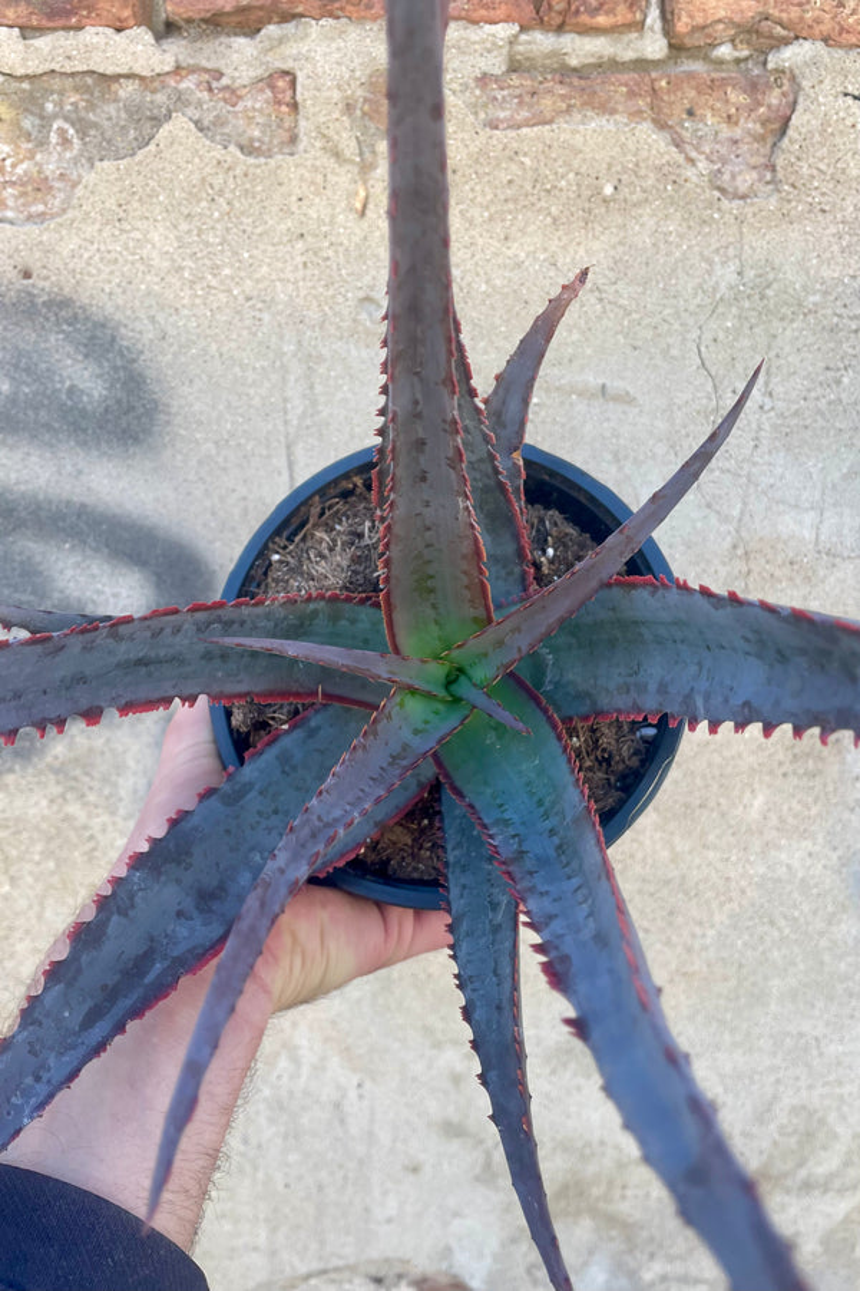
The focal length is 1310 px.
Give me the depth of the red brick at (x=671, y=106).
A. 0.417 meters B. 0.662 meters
B
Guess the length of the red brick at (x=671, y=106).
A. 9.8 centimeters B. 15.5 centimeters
B
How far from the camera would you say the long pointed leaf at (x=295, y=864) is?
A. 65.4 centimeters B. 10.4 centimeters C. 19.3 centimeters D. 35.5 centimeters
D
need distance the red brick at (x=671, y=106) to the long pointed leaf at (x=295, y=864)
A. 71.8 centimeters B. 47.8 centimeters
B
